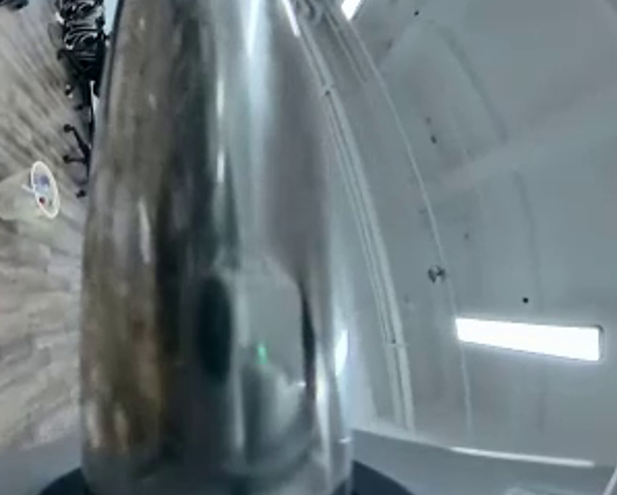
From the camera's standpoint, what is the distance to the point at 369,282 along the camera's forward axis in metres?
3.327

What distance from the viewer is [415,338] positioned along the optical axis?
3.653 m

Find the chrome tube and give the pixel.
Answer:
(208, 214)

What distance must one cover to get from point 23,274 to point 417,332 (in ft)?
12.311

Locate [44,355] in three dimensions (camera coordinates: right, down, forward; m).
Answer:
(-1.217, 0.525, 1.091)

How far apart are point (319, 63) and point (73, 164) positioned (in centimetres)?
271.3

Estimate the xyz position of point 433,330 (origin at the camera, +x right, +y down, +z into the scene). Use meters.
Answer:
(1.390, 0.876, 3.478)

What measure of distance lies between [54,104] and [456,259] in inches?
160.56

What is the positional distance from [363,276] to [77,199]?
3.000 m

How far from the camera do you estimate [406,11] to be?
296.3 centimetres

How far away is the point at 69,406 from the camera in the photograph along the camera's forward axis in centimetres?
119.3

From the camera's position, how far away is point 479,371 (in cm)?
309.5

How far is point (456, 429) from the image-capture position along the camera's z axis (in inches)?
112.48

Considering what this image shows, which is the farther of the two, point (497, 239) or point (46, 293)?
point (497, 239)

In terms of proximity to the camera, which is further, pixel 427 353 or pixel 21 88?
pixel 427 353

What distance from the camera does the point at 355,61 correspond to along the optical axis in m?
3.453

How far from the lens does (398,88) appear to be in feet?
11.584

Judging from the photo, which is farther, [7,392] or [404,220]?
[404,220]
